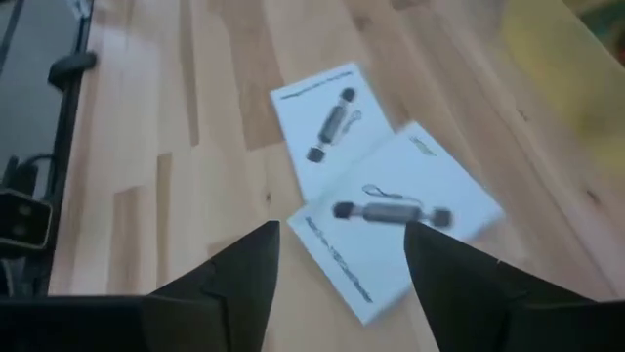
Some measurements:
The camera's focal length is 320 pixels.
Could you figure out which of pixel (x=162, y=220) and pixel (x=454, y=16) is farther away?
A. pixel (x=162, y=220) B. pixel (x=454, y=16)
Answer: B
